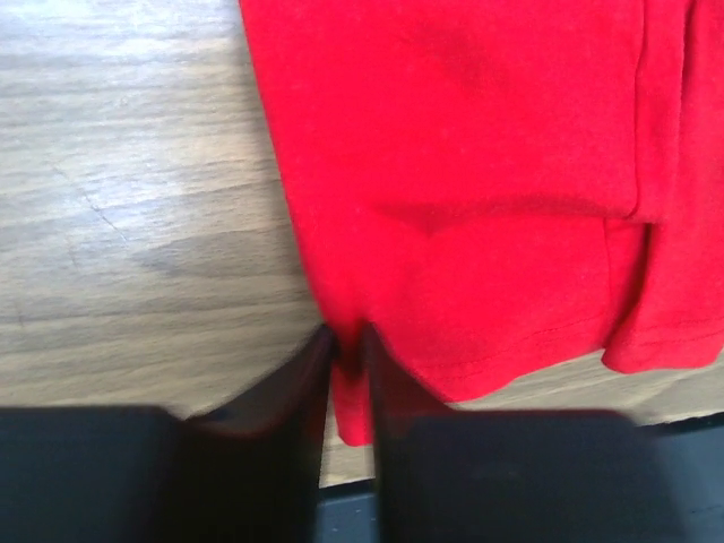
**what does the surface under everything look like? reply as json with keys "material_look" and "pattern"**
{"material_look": "wood", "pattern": "light brown-grey grain"}

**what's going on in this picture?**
a dark two-fingered gripper is at the edge of a piece of bright red fabric, which looks like a garment, lying partly folded on a wood-grain surface.

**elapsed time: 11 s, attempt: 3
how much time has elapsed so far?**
11 seconds

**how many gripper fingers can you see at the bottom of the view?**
there are two gripper fingers in view.

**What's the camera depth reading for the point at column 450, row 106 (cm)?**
12.4 centimetres

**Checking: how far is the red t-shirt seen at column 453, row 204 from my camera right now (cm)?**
13.3 centimetres

